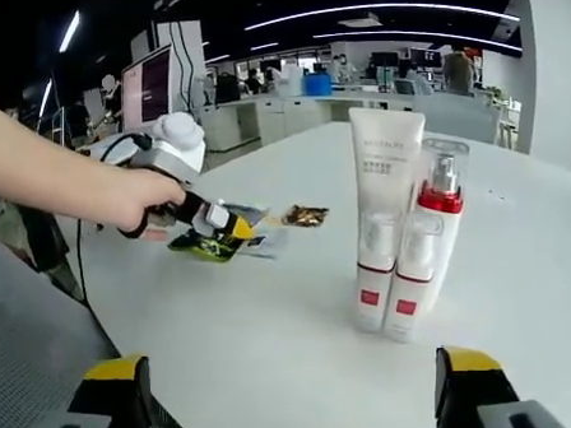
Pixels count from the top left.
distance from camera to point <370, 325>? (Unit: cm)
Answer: Around 21.8 cm.
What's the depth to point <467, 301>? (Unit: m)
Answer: It's roughly 0.233 m from the lens.
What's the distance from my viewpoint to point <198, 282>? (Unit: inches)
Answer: Point <198, 282> sits about 12.6 in away.
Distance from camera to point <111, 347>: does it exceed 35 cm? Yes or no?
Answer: no
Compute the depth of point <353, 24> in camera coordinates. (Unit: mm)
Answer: About 4340 mm from the camera.
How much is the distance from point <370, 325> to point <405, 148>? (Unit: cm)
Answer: Roughly 15.6 cm in a straight line.
